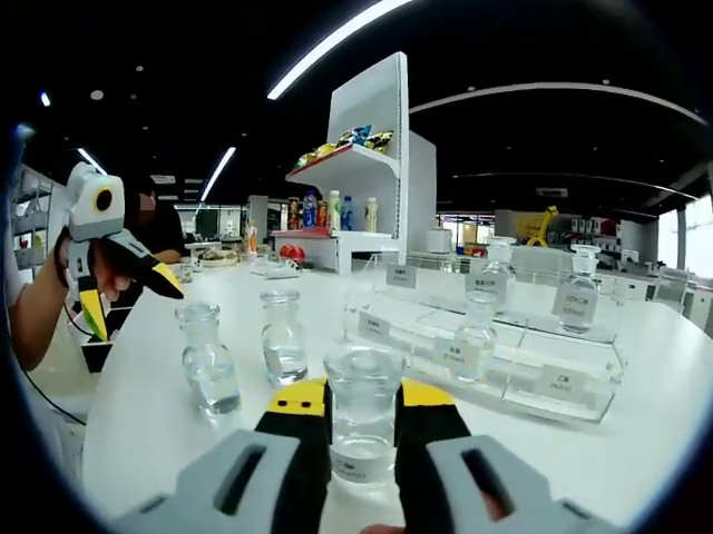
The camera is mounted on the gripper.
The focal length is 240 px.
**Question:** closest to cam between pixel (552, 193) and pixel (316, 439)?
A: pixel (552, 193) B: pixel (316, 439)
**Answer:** B

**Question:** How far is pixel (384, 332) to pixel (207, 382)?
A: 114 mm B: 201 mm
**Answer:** B

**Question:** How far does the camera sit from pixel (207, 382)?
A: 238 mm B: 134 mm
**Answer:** B

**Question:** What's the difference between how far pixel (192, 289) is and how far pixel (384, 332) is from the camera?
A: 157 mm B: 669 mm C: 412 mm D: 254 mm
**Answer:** D

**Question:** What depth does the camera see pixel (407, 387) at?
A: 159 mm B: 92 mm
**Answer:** B

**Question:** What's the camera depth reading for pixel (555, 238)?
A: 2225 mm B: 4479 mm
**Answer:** B

